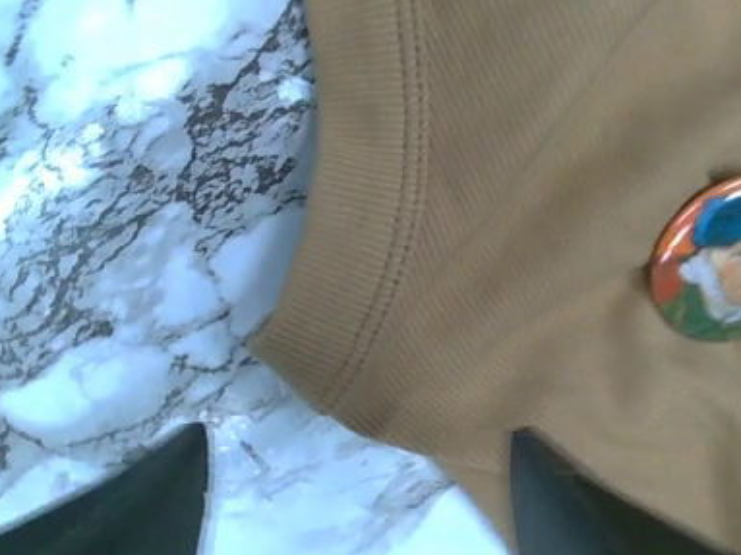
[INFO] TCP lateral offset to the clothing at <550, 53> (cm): right 3.9
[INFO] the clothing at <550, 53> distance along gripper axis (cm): 6.4
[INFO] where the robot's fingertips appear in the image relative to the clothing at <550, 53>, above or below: below
